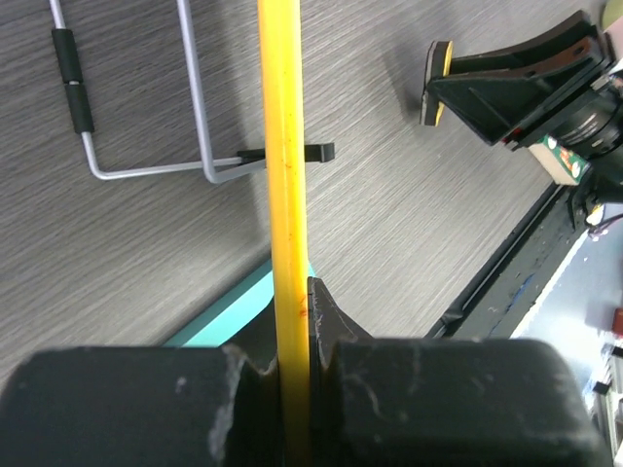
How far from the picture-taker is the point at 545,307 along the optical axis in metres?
0.63

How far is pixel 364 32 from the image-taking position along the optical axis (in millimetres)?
335

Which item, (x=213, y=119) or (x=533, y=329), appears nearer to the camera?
(x=213, y=119)

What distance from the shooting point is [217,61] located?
10.31 inches

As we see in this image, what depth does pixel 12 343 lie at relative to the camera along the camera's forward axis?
214 millimetres

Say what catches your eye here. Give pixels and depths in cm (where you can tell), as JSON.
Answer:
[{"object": "yellow bar", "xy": [284, 195], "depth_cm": 6.8}, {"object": "wire stand", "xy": [146, 126]}]

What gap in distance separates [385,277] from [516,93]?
0.20 meters

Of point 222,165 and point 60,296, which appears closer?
point 60,296

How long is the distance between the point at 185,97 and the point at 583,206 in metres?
0.69

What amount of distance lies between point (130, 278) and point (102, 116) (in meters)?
0.10

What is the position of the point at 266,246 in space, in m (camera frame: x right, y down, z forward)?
(-0.037, 0.009, 0.305)

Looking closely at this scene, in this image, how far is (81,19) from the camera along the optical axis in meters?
0.21

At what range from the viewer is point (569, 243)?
2.146ft

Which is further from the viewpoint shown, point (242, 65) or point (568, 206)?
point (568, 206)

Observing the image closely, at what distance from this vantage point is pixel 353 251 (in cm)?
36.1

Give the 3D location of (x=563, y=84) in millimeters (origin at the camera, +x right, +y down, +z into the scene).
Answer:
(191, -116, 288)

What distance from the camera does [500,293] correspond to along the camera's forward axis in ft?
1.76

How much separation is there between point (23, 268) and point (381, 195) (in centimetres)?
28.6
